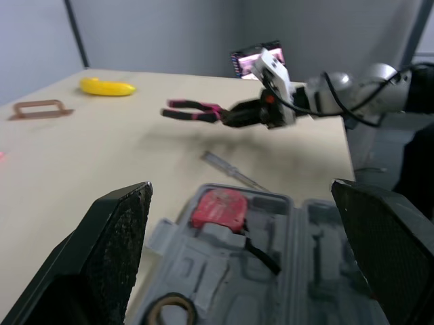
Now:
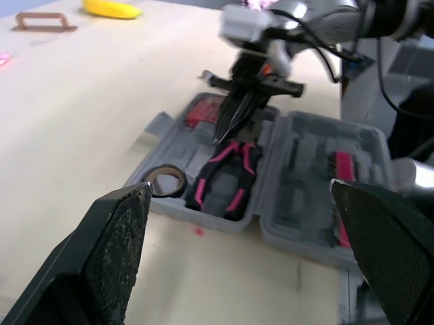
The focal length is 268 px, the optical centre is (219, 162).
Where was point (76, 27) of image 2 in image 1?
[73, 110]
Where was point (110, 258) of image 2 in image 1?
on the gripper
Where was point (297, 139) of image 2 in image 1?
[317, 237]
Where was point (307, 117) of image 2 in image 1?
[323, 205]
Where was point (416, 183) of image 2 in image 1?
out of view
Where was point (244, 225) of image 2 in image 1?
out of view
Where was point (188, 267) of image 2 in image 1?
out of view
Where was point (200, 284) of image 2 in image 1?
out of view
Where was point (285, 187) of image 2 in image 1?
[314, 309]
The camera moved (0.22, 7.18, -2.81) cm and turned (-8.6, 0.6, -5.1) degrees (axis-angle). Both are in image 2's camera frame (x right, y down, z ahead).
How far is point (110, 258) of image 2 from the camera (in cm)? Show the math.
In image 1: it moves with the camera, so can't triangulate
Depth by eye ≈ 6.5 cm
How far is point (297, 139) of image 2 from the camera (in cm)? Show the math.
In image 1: (317, 237)
Lens distortion: small
With the camera's turn undone = (317, 237) rotated by (8.6, -0.6, 5.1) degrees = (306, 203)
Shift in y = 203 - 139 = 64 px
Pixels from centre = 203 - 162 = 41 px
Depth = (focal length × move down - pixels from centre × move ahead) / shift = (268 × 7.18 - 41 × (-2.81)) / 64 = (1924.24 - (-115.21)) / 64 = 2039.45 / 64 = 31.9 cm
